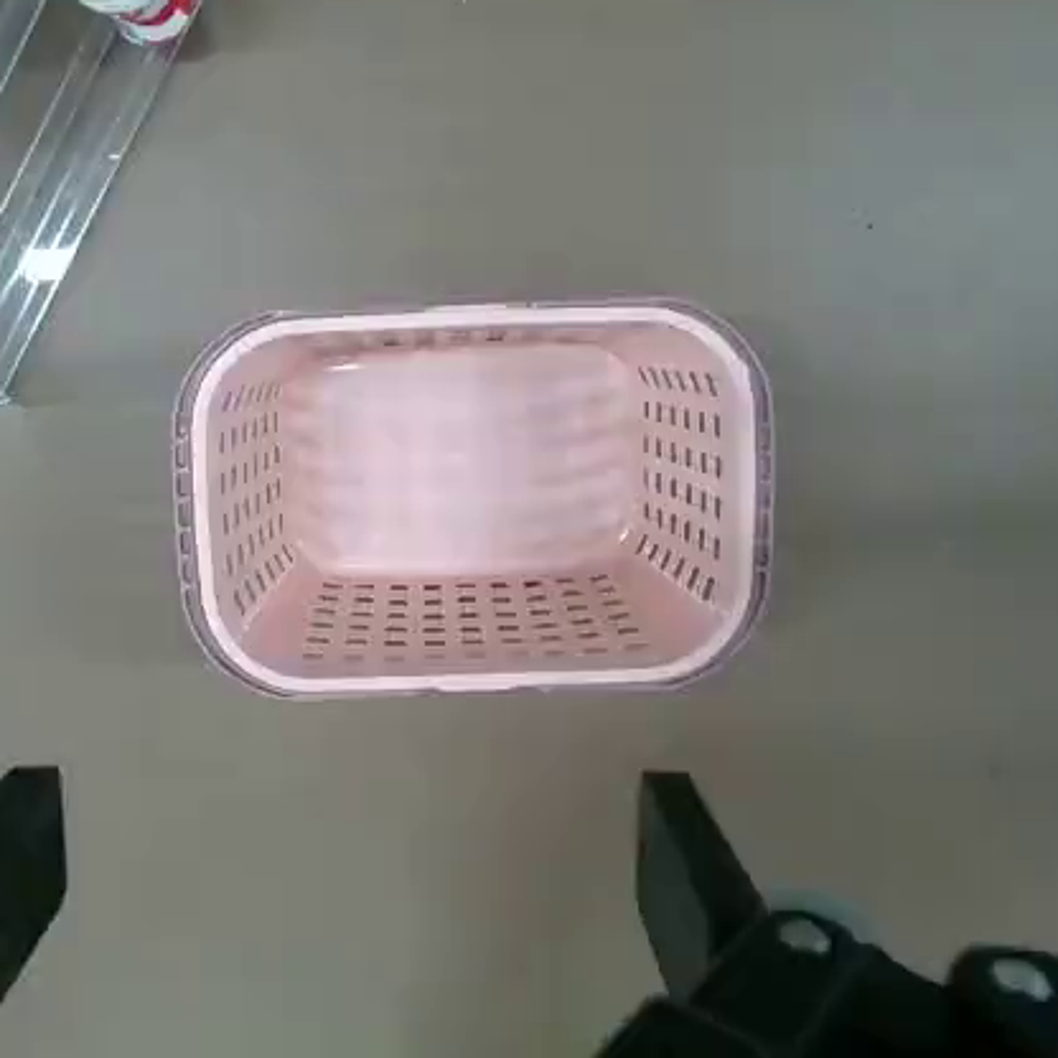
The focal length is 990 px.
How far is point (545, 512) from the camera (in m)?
0.669
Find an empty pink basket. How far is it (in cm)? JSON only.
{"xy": [471, 497], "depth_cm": 66.8}
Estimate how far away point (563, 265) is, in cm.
65.2
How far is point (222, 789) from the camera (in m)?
0.704
